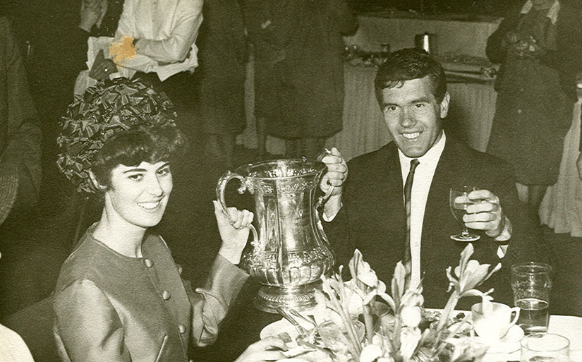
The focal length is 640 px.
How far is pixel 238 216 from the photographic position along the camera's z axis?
1.39 m

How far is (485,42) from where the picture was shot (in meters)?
4.50

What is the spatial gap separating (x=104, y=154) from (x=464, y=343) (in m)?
0.79

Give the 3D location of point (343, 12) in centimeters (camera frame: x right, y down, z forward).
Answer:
(34, -109, 413)

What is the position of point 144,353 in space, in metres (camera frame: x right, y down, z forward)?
(-0.29, 0.35, 1.28)

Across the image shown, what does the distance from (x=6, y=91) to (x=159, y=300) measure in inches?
42.2

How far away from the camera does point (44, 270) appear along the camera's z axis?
254 cm

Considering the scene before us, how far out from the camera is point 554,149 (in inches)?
134

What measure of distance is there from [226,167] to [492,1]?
2.18 m

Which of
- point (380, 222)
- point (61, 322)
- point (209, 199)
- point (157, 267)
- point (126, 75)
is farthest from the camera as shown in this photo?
point (209, 199)

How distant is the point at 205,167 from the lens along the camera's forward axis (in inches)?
170

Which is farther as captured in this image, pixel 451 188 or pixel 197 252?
pixel 197 252

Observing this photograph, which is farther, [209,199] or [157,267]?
[209,199]

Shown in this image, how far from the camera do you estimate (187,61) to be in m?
3.12

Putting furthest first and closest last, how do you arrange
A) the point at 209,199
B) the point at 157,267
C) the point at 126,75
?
1. the point at 209,199
2. the point at 126,75
3. the point at 157,267

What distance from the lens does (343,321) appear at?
80 centimetres

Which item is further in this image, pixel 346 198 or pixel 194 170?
pixel 194 170

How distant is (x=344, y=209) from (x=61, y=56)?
2.01m

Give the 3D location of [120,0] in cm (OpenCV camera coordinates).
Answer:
(-81, -86, 305)

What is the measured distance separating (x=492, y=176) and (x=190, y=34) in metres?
1.76

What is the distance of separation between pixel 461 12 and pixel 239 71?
1818 millimetres

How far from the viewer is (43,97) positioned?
10.8 ft

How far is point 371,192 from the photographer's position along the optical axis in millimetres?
1929
